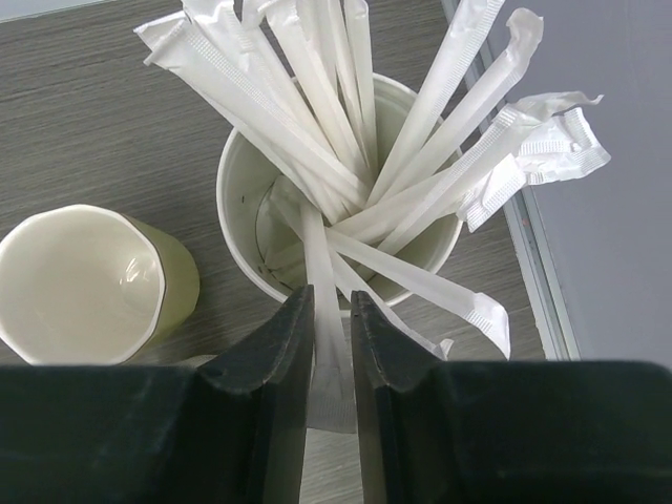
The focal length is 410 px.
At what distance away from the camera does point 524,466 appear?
2.9 cm

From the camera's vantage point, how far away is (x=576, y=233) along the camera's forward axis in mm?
328

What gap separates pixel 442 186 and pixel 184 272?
6.59 inches

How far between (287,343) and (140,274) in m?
0.244

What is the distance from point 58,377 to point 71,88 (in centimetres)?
36.1

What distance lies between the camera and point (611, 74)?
0.849 ft

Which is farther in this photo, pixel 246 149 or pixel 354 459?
pixel 354 459

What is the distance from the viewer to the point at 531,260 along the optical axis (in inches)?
13.69

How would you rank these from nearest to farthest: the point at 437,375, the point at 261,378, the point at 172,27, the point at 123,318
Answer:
1. the point at 437,375
2. the point at 261,378
3. the point at 172,27
4. the point at 123,318

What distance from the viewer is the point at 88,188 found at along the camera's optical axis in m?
0.309

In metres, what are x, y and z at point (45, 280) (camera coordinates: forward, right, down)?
(0.219, -0.157, 0.016)

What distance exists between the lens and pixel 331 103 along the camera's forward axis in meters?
0.169

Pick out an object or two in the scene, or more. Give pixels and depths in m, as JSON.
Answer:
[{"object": "white wrapped straw", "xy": [324, 252], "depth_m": 0.185}, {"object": "yellow-green mug", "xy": [84, 278], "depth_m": 0.256}]

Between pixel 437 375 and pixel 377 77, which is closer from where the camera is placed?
pixel 437 375

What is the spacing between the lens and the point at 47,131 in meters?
0.310

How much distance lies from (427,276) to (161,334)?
0.153 metres

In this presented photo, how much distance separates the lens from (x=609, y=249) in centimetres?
29.9

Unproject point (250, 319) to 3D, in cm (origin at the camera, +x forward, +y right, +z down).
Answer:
(31.3, -6.6, 5.2)
